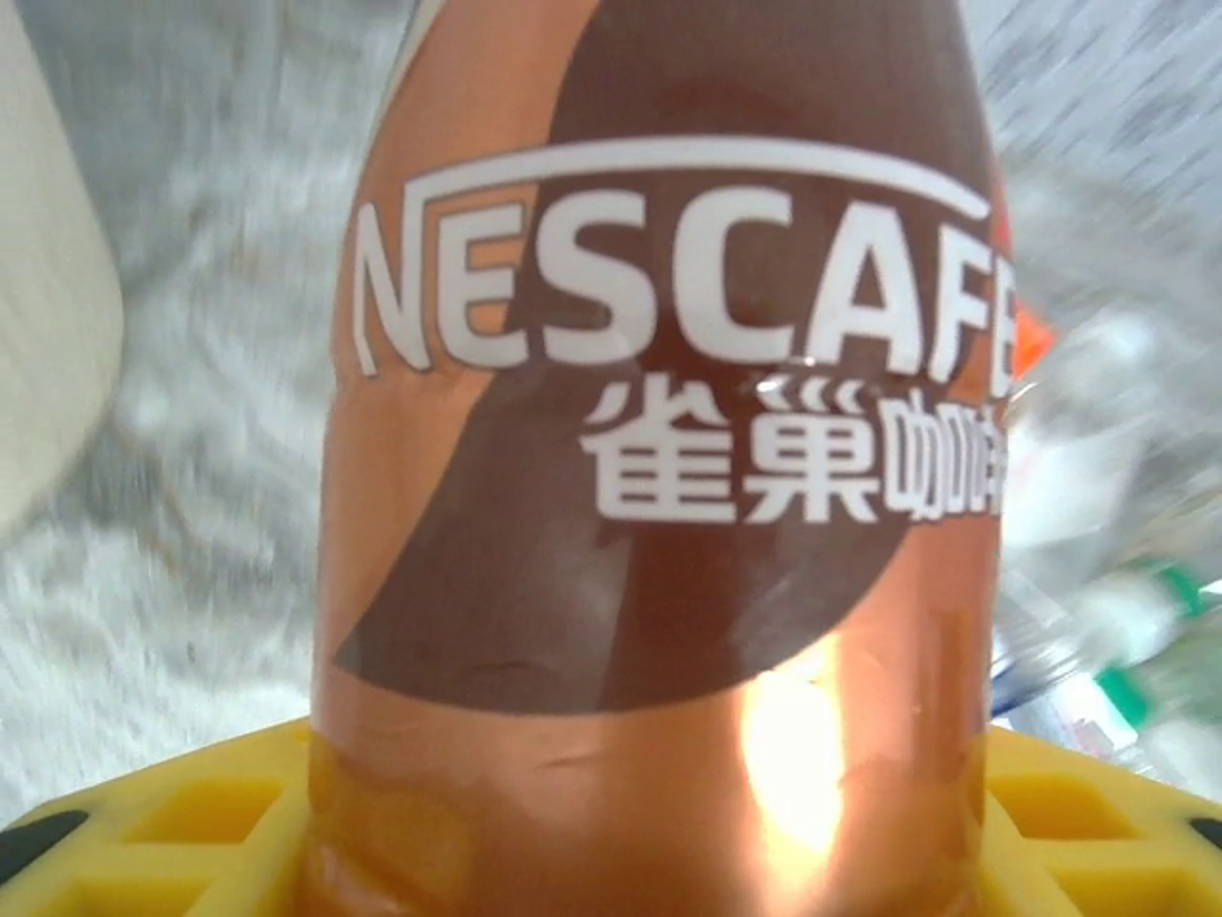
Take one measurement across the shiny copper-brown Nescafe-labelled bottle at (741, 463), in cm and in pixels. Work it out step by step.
Actual size ≈ 6.0 cm
Opposite edges: (326, 440), (999, 478)
Size in pixels = √((999 - 326)² + (478 - 440)²) = 674 px
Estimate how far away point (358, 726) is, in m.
0.060
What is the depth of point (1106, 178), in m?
0.535
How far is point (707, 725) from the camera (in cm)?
5.2
